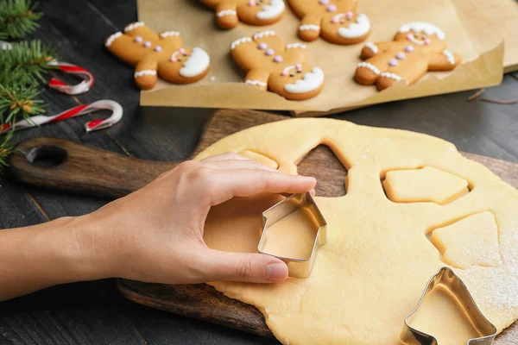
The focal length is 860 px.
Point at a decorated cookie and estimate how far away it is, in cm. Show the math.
Position in the image: (406, 56)
Edge pixels: (356, 72), (445, 44)
Span in the image = sqrt((445 - 356)**2 + (72 - 44)**2) = 93 px
Physical span ~ 7.8 cm
Distance from the camera = focal length * physical span / span in the image = 860 * 7.8 / 93 = 72.1 cm
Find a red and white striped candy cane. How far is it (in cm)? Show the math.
Position in the image: (72, 71)
Edge pixels: (48, 64), (92, 84)
Span in the image = sqrt((92 - 48)**2 + (84 - 64)**2) = 48 px
Physical span ~ 4.0 cm
Distance from the camera = focal length * physical span / span in the image = 860 * 4.0 / 48 = 71.7 cm
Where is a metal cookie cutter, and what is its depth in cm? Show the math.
Position in the image: (283, 212)
Edge pixels: (291, 195), (302, 277)
Span in the image = sqrt((302 - 291)**2 + (277 - 195)**2) = 83 px
Physical span ~ 5.6 cm
Distance from the camera = focal length * physical span / span in the image = 860 * 5.6 / 83 = 58.0 cm
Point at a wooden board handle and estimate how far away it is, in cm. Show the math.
Position in the image: (81, 167)
Edge pixels: (10, 160), (180, 162)
Span in the image = sqrt((180 - 10)**2 + (162 - 160)**2) = 170 px
Physical span ~ 12.5 cm
Distance from the camera = focal length * physical span / span in the image = 860 * 12.5 / 170 = 63.2 cm
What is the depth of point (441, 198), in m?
0.59
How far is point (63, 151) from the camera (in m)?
0.64
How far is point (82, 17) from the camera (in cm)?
77.8
